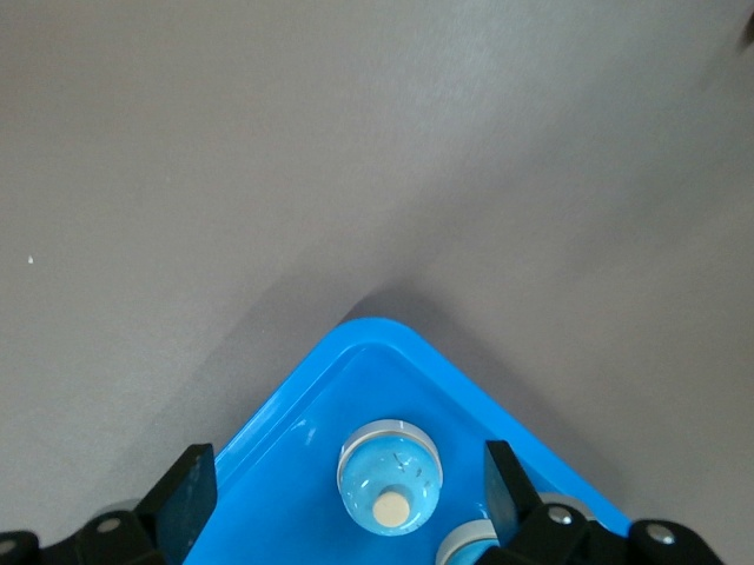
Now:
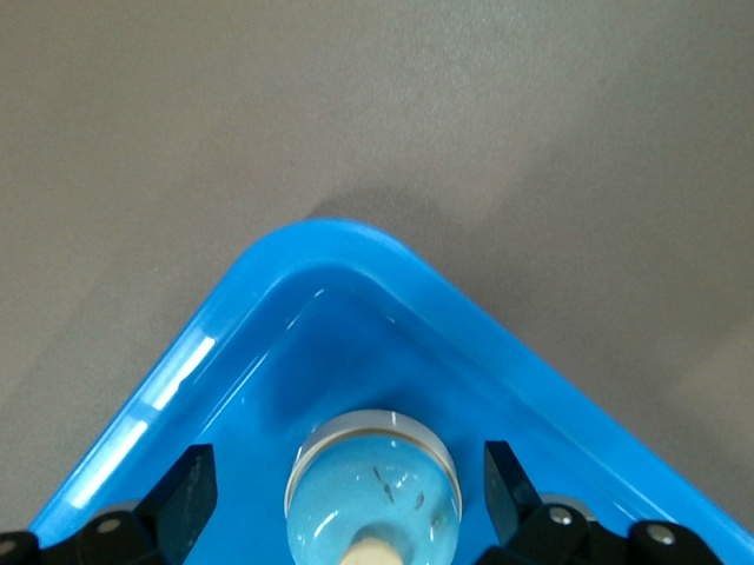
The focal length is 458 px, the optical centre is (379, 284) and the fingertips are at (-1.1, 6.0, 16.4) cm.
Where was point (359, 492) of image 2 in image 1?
[383, 467]
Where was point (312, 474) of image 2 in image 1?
[355, 457]
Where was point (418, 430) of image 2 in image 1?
[416, 431]
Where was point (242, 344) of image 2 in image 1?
[316, 384]
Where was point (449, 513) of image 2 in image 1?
[435, 480]
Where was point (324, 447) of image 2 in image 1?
[362, 442]
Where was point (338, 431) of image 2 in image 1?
[370, 432]
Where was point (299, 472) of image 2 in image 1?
[347, 456]
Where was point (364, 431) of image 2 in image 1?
[385, 432]
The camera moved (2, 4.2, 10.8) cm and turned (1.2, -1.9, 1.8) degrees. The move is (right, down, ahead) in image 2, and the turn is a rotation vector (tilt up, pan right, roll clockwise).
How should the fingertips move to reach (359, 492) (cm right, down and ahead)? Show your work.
In image 1: (383, 467)
Lens distortion: small
Corrected for the turn = (383, 467) rotated by (-1.2, 1.9, -1.8) degrees = (404, 478)
Disparity in x = 404 − 359 = 45 px
Pixels from centre = 404 − 379 = 25 px
Depth = (focal length × move right − pixels from centre × move ahead) ÷ disparity = (458 × 2 − 25 × 10.8) ÷ 45 = (916 − 270) ÷ 45 = 646 ÷ 45 = 14.4 cm
Right of the camera = (x − centre x) × depth ÷ focal length = (359 − 379) × 14.4 ÷ 458 = -0.6 cm
Down from the camera = (y − centre y) × depth ÷ focal length = (492 − 284) × 14.4 ÷ 458 = 6.5 cm
Offset = (right, down, depth) − fingertips = (-0.6, 6.5, 14.4) − (-1.1, 6.0, 16.4) = (0.5, 0.5, -2.0) cm
Between the fingers? yes
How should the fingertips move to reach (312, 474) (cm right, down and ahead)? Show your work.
In image 1: (355, 457)
Lens distortion: small
Corrected for the turn = (355, 457) rotated by (-1.2, 1.9, -1.8) degrees = (376, 468)
Disparity in x = 376 − 312 = 64 px
Pixels from centre = 376 − 379 = -3 px
Depth = (focal length × move right − pixels from centre × move ahead) ÷ disparity = (458 × 2 − (-3) × 10.8) ÷ 64 = (916 − (-32.4)) ÷ 64 = 948.4 ÷ 64 = 14.8 cm
Right of the camera = (x − centre x) × depth ÷ focal length = (312 − 379) × 14.8 ÷ 458 = -2.2 cm
Down from the camera = (y − centre y) × depth ÷ focal length = (474 − 284) × 14.8 ÷ 458 = 6.1 cm
Offset = (right, down, depth) − fingertips = (-2.2, 6.1, 14.8) − (-1.1, 6.0, 16.4) = (-1.1, 0.1, -1.6) cm
Between the fingers? yes
